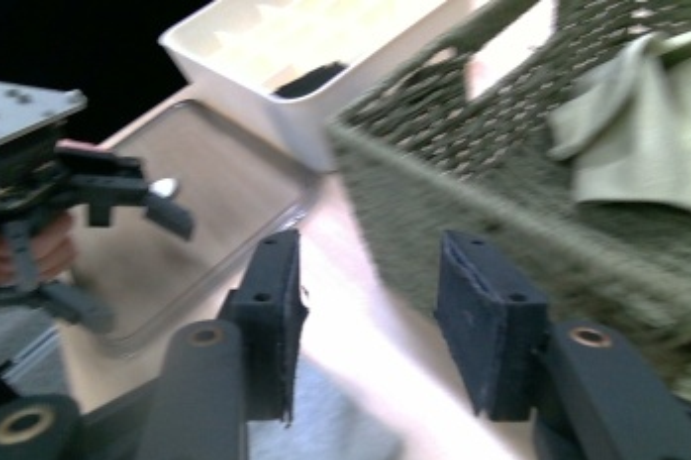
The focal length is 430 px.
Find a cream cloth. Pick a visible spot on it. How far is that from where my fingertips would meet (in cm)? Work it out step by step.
Where the fingertips would meet: pixel (365, 269), depth ≈ 11.2 cm
Cream cloth: pixel (652, 129), depth ≈ 21.1 cm
Forward = object depth - fingertip depth = 21.1 - 11.2 = 9.9 cm
Right of the fingertips ≈ 15.1 cm
Down from the fingertips ≈ -6.2 cm
Total distance = √(forward² + right² + down²) = √(9.9² + 15.1² + (-6.2)²) = 19.1 cm
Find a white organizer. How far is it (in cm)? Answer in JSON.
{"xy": [246, 44], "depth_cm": 51.8}
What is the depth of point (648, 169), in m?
0.21
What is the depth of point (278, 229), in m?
0.33
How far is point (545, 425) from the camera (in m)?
0.07
